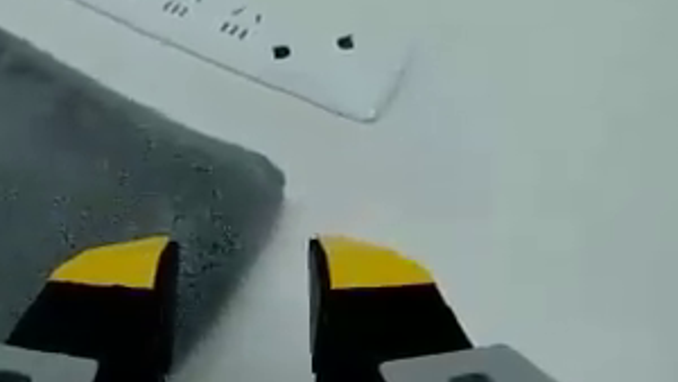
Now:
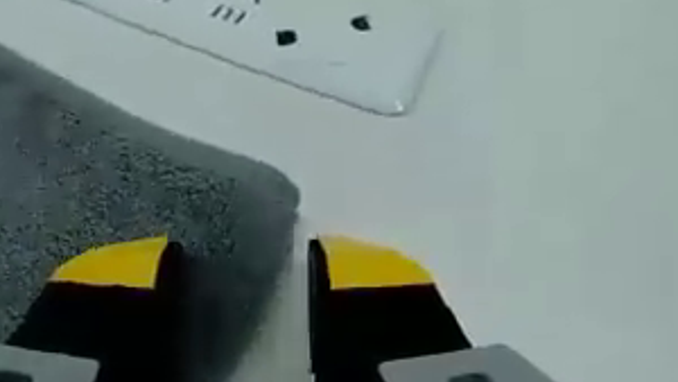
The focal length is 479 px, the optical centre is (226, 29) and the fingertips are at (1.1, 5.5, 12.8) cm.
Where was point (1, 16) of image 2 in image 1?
[33, 23]
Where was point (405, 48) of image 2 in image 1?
[381, 62]
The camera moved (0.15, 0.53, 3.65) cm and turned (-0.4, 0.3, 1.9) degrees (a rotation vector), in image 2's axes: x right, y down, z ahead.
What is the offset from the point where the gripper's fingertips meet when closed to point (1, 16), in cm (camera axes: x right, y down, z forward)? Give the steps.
Same point in image 1: (33, 23)
Lens distortion: too large to triangulate
Estimated depth: about 25.4 cm
Right of the camera: about -13.0 cm
Down from the camera: about -0.7 cm
Offset = (right, down, depth) - fingertips = (-13.0, -0.7, 25.4) - (1.1, 5.5, 12.8) = (-14.1, -6.2, 12.6) cm
Between the fingers? no
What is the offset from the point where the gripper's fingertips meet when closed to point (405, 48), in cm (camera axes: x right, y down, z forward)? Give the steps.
Same point in image 1: (381, 62)
Lens distortion: too large to triangulate
Estimated depth: about 18.9 cm
Right of the camera: about 7.4 cm
Down from the camera: about 0.8 cm
Offset = (right, down, depth) - fingertips = (7.4, 0.8, 18.9) - (1.1, 5.5, 12.8) = (6.3, -4.7, 6.1) cm
Between the fingers? no
